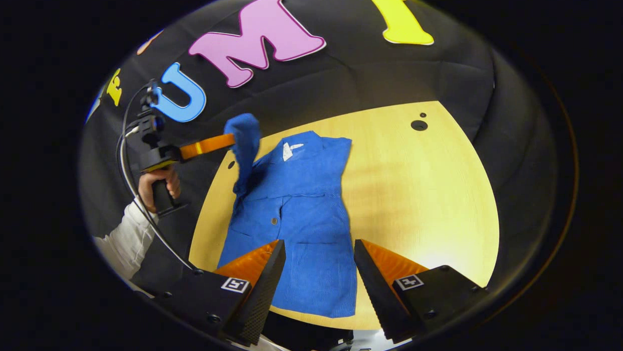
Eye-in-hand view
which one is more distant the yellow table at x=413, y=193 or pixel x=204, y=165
Pixel x=204, y=165 is deeper.
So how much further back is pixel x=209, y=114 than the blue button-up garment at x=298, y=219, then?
16.2 cm farther.
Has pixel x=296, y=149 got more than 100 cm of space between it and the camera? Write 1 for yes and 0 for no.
0
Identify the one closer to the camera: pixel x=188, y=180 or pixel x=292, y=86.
Pixel x=292, y=86, it seems.
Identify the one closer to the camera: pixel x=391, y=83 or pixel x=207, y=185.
Pixel x=391, y=83 is in front.
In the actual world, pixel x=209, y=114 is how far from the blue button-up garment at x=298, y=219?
That's roughly 63.0 cm.
